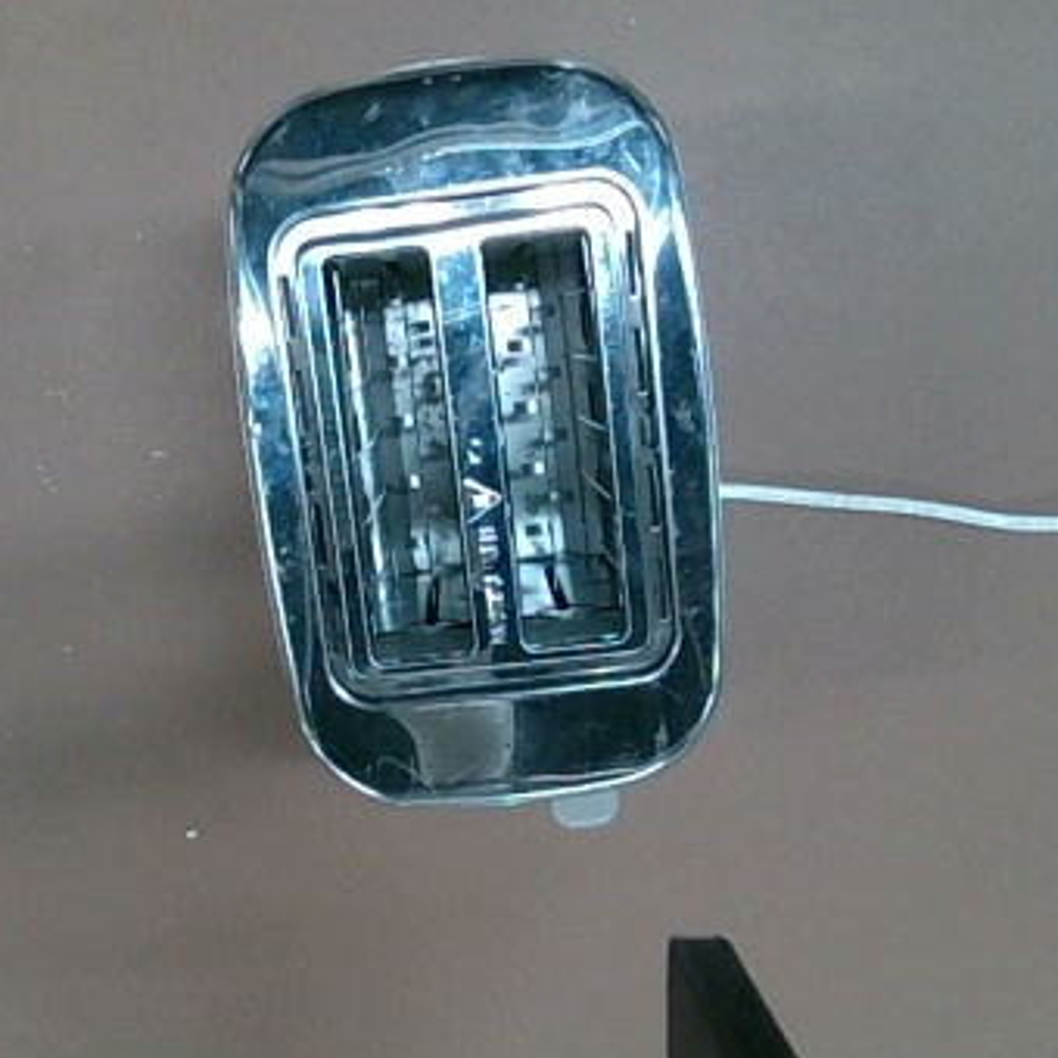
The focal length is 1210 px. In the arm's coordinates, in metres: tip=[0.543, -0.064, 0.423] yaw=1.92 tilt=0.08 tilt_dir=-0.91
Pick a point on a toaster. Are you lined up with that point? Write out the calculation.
Toaster: at (477, 508)
Where the gripper would land: (415, 585)
Gap right in the image ≈ 0.022 m
Gap up in the image ≈ 0.029 m
Image right, in the arm's axes = (cos(yaw), sin(yaw)) = (cos(1.92), sin(1.92)) = (-0.342, 0.940)
Image up, in the arm's axes = (-sin(yaw), cos(yaw)) = (-0.940, -0.342)
Move = gap right × image right + gap up × image up = 0.022 × (-0.342, 0.940) + 0.029 × (-0.940, -0.342) = (-0.035, 0.011) m
New position = tip + move = (0.543, -0.064) + (-0.035, 0.011) = (0.508, -0.053) m
Distance to move = √((-0.035)² + 0.011²) = 0.037 m
Lined up (within 0.02 m)? 0.037 ≥ 0.02, so no
